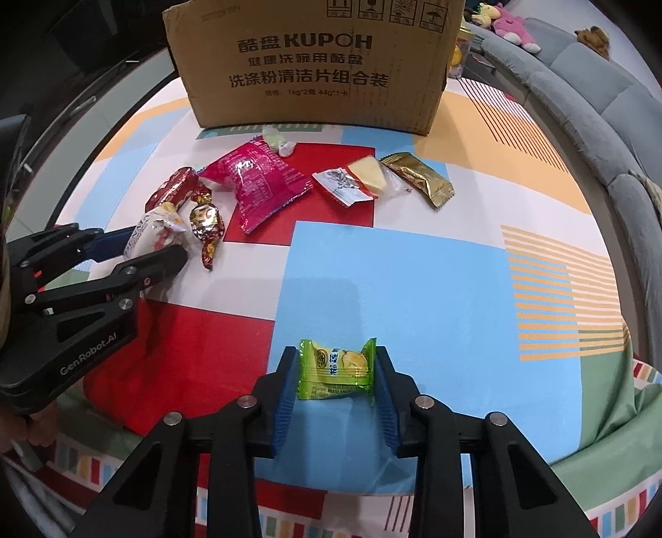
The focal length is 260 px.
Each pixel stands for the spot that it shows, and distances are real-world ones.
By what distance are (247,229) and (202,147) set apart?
0.135 meters

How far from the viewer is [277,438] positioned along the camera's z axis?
0.217 ft

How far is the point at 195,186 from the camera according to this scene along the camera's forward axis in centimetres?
17.1

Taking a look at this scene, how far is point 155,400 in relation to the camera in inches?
4.52

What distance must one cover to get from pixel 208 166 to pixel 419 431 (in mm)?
194

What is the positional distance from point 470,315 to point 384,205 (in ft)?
0.299

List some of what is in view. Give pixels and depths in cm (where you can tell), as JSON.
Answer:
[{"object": "colourful patterned cloth", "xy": [414, 282], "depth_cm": 14.5}, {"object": "grey sofa", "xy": [612, 99]}, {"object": "yellow wedge", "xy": [369, 174], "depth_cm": 16.3}, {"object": "small green candy packet", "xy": [336, 368], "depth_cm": 11.5}, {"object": "small pale wrapped sweet", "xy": [277, 139], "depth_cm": 18.0}, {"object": "gold packet", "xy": [418, 178], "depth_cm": 16.6}]

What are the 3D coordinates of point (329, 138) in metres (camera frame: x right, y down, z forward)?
(-0.005, -0.128, 0.196)

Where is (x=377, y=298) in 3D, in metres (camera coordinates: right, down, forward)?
(0.024, 0.007, 0.141)

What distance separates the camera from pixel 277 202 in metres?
0.156

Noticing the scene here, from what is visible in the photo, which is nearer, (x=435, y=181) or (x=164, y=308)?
(x=164, y=308)

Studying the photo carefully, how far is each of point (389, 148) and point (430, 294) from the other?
131mm

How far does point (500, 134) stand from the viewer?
21.8cm

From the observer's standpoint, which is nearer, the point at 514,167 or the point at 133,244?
the point at 133,244

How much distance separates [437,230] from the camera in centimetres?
15.9

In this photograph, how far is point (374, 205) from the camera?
16.6 centimetres

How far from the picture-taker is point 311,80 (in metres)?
0.158

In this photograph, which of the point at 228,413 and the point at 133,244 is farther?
the point at 133,244
